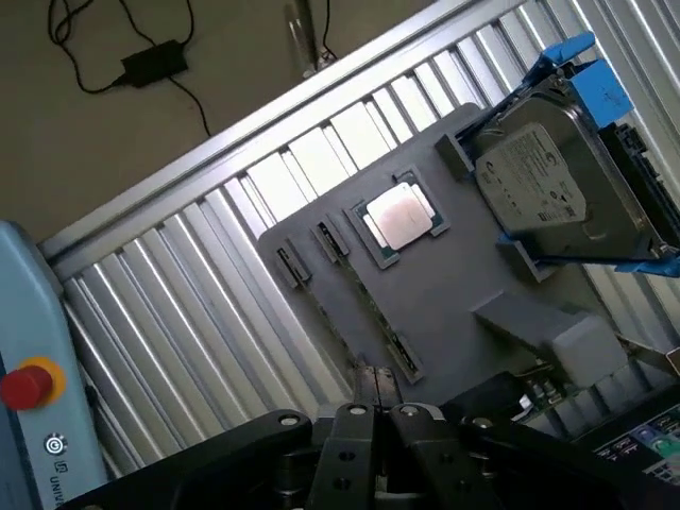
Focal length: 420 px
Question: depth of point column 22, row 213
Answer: About 118.9 centimeters

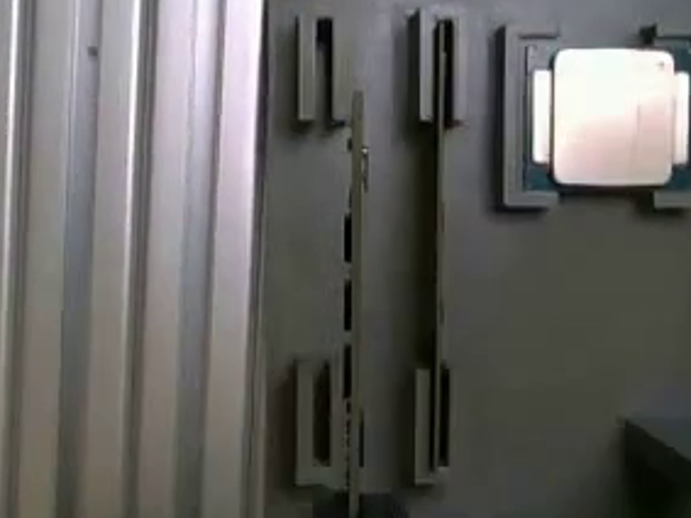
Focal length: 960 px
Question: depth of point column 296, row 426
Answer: About 31.6 centimeters

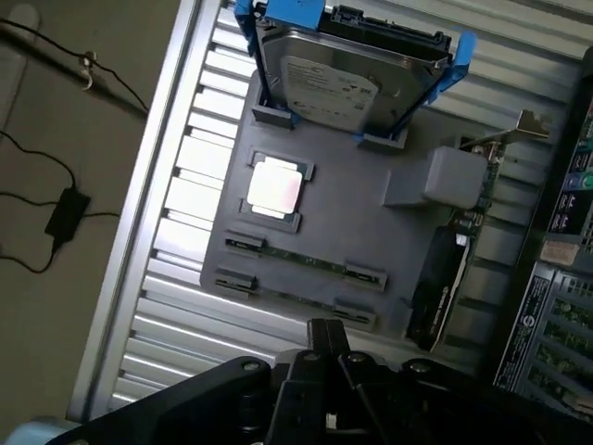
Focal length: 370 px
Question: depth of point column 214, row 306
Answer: About 34.1 centimeters

